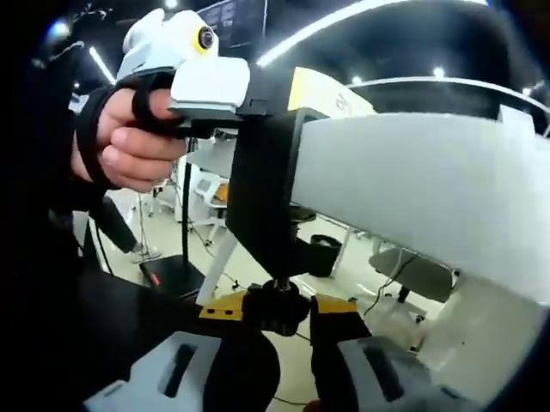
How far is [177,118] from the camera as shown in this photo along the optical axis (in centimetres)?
7.7

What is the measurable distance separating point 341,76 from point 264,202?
383.5 cm

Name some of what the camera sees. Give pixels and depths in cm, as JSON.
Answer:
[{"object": "black knob", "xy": [277, 307], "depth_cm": 9.2}, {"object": "black clamp", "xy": [262, 202], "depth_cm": 6.3}]

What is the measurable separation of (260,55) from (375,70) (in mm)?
1984

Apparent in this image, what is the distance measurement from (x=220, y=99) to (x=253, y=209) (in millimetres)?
48

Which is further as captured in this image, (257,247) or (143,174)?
(143,174)

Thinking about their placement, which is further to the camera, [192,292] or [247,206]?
[192,292]

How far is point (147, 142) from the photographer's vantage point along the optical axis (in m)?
0.082

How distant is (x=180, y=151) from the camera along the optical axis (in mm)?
108

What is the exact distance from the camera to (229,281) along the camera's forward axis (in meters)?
1.138

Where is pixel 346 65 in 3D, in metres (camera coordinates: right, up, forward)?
(1.137, 2.533, 2.365)

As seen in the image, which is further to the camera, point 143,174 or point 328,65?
point 328,65

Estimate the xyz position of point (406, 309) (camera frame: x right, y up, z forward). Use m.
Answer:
(0.886, -0.742, 0.928)

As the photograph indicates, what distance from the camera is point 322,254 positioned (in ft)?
4.589

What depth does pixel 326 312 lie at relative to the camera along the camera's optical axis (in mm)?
78

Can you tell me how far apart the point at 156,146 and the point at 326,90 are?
0.332ft

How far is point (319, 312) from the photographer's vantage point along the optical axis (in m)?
0.077

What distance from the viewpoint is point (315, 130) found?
0.045m
